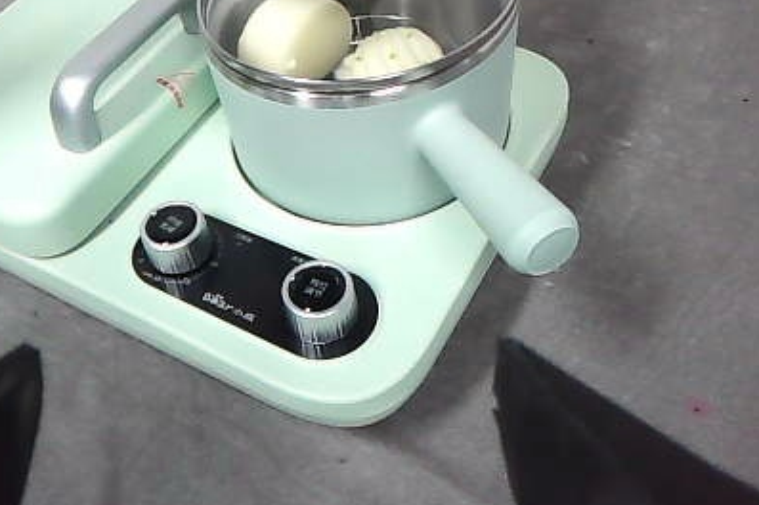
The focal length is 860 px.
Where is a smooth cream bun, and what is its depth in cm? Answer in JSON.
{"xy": [291, 33], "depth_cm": 44.0}
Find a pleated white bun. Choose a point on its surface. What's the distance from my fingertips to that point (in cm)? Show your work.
Where the fingertips would meet: at (270, 371), depth: about 12.3 cm
Pleated white bun: at (387, 52), depth: about 42.0 cm
Forward = object depth - fingertip depth = 42.0 - 12.3 = 29.7 cm
Right of the fingertips: about 5.9 cm
Down from the fingertips: about -8.4 cm
Straight-line distance = sqrt(forward^2 + right^2 + down^2) = sqrt(29.7^2 + 5.9^2 + (-8.4)^2) = 31.4 cm
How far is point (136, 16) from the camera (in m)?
0.469
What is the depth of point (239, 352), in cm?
39.0
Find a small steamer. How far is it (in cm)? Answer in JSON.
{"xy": [354, 157], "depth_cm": 39.5}
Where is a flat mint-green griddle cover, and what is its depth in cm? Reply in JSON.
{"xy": [10, 117], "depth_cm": 48.5}
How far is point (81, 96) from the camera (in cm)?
44.1
